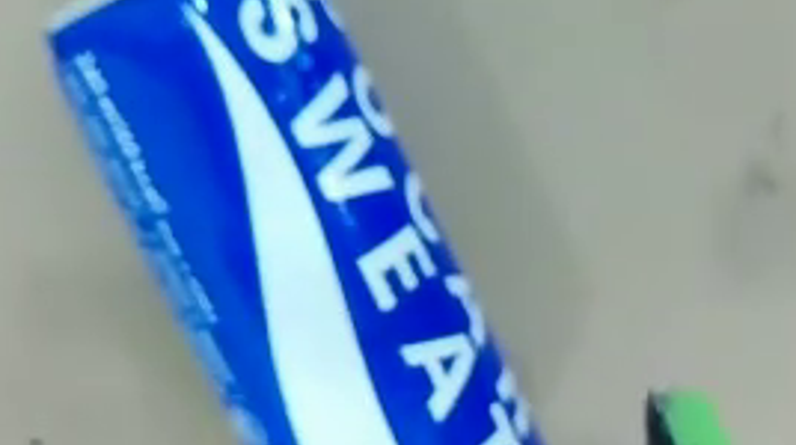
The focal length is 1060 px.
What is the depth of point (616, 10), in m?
0.240
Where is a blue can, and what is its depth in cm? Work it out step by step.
Position in the image: (265, 188)
Opposite edges: (196, 348), (438, 228)
Size in the image = sqrt((438 - 196)**2 + (348 - 228)**2) = 270 px
Actual size ~ 4.8 cm
Depth = focal length * actual size / size in the image = 1060 * 4.8 / 270 = 18.8 cm
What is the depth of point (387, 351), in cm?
17.9
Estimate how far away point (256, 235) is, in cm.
17.6
